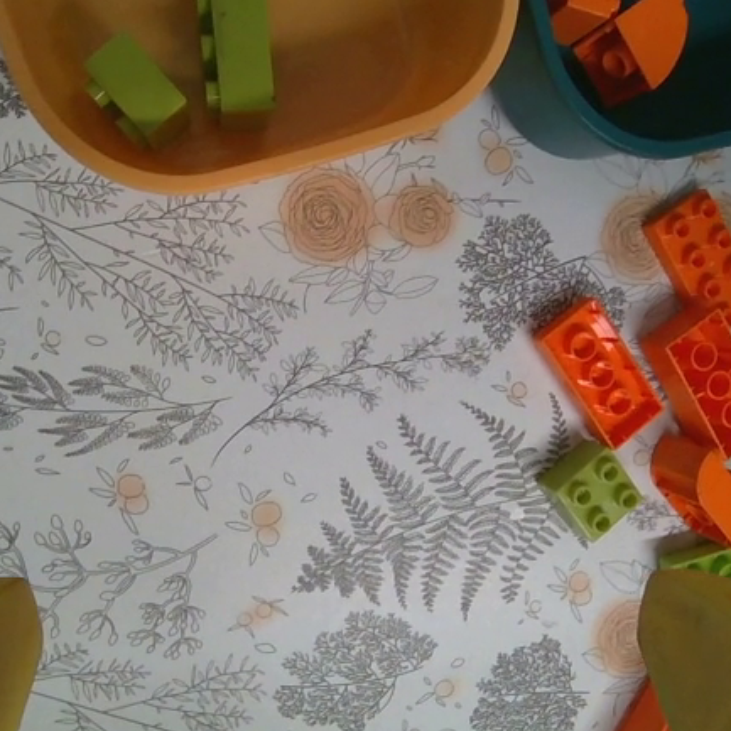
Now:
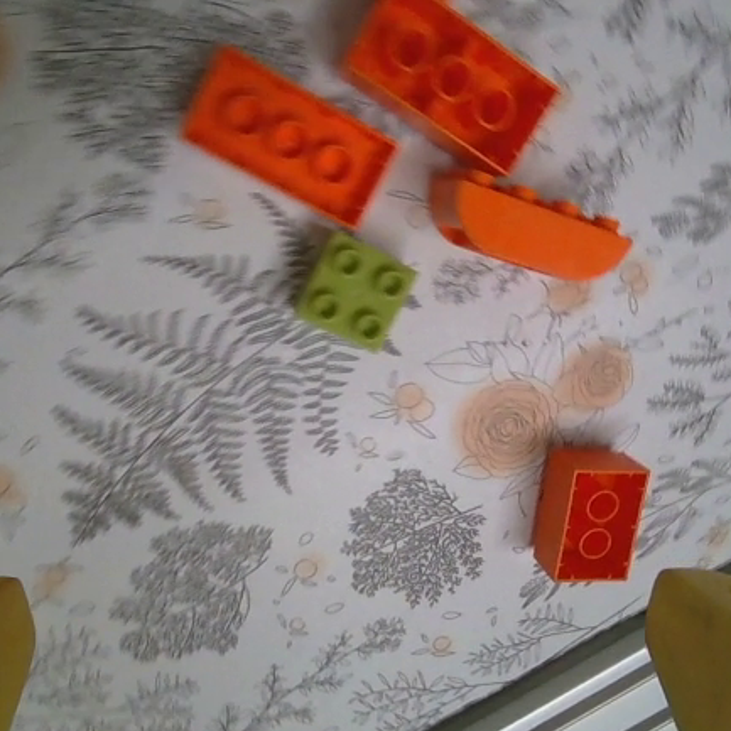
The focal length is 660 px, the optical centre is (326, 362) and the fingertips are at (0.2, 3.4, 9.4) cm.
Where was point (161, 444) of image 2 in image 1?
[398, 540]
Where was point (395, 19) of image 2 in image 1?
[700, 332]
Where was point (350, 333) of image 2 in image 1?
[586, 520]
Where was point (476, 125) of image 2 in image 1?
[720, 420]
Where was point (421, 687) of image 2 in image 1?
out of view
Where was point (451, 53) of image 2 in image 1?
[722, 368]
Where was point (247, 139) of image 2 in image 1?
[573, 359]
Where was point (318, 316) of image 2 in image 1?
[573, 499]
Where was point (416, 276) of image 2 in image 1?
[641, 499]
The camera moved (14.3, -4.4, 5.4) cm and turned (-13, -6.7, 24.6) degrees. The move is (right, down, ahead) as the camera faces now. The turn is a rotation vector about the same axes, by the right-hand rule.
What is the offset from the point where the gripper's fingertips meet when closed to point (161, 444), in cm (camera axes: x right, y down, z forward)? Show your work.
Match in image 1: (398, 540)
Lens distortion: small
With the camera's turn undone = (398, 540) rotated by (13, 6.7, -24.6) degrees = (509, 331)
Shift in x = 509 − 161 = 348 px
Pixels from centre = 509 − 326 = 183 px
Depth = (focal length × move right − pixels from centre × move ahead) / shift = (660 × 14.3 − 183 × 5.4) / 348 = (9438 − 988.2) / 348 = 8449.8 / 348 = 24.3 cm
Right of the camera = (x − centre x) × depth / focal length = (161 − 326) × 24.3 / 660 = -6.1 cm
Down from the camera = (y − centre y) × depth / focal length = (444 − 362) × 24.3 / 660 = 3.0 cm
Offset = (right, down, depth) − fingertips = (-6.1, 3.0, 24.3) − (0.2, 3.4, 9.4) = (-6.3, -0.4, 14.9) cm
Is that point where the fingertips would close? no
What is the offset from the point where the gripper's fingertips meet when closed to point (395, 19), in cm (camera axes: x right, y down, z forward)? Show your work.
Match in image 1: (700, 332)
Lens distortion: small
With the camera's turn undone = (700, 332) rotated by (13, 6.7, -24.6) degrees = (749, -24)
Shift in x = 749 − 395 = 354 px
Pixels from centre = 749 − 326 = 423 px
Depth = (focal length × move right − pixels from centre × move ahead) / shift = (660 × 14.3 − 423 × 5.4) / 354 = (9438 − 2284.2) / 354 = 7153.8 / 354 = 20.2 cm
Right of the camera = (x − centre x) × depth / focal length = (395 − 326) × 20.2 / 660 = 2.1 cm
Down from the camera = (y − centre y) × depth / focal length = (19 − 362) × 20.2 / 660 = -10.5 cm
Offset = (right, down, depth) − fingertips = (2.1, -10.5, 20.2) − (0.2, 3.4, 9.4) = (1.9, -13.9, 10.8) cm
Is that point where the fingertips would close? no
